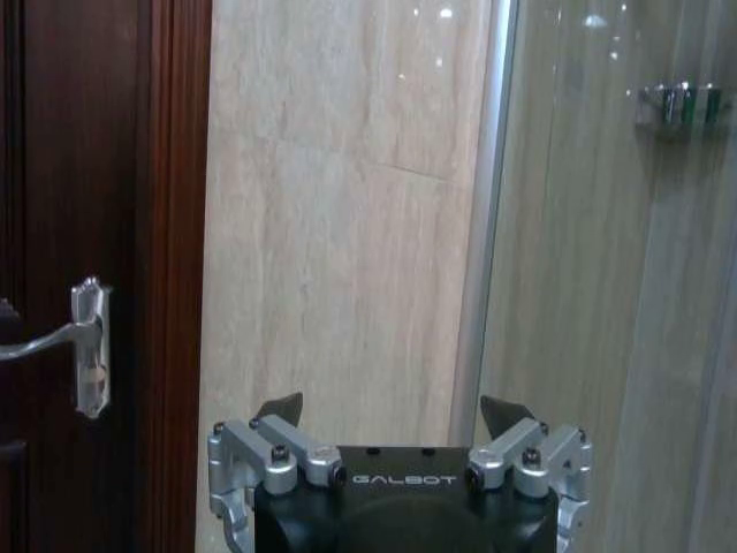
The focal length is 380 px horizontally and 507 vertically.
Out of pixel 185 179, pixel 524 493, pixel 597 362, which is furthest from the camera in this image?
pixel 597 362

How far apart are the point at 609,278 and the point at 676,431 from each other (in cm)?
42.9

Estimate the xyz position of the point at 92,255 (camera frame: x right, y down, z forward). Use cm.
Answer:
(-38.1, -2.4, 50.7)

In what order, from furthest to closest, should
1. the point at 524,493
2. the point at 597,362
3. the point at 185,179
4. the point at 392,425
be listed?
the point at 597,362
the point at 392,425
the point at 185,179
the point at 524,493

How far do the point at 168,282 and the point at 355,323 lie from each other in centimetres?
28.8

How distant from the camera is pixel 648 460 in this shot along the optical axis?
1223 mm

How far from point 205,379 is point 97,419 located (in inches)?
6.58

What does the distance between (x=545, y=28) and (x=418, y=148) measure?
37.6cm

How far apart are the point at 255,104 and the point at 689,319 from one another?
1333mm

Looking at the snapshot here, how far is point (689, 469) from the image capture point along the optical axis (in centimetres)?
114.2

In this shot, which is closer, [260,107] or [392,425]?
[260,107]

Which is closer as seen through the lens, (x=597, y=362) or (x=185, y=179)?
(x=185, y=179)

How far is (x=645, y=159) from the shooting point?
3.887 ft

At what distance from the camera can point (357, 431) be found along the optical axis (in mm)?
671

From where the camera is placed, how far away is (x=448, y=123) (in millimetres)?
706

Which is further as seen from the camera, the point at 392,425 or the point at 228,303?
the point at 392,425

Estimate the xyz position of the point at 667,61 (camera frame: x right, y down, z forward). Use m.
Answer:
(0.921, -0.515, 1.192)

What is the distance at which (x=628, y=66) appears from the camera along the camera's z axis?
105.9cm

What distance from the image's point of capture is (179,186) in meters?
0.457

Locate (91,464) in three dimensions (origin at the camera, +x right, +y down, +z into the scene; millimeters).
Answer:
(-405, 199, 535)

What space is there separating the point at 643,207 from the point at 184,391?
136.0 cm

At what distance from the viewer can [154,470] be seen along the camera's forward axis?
0.484 m

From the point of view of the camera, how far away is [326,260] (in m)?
0.597
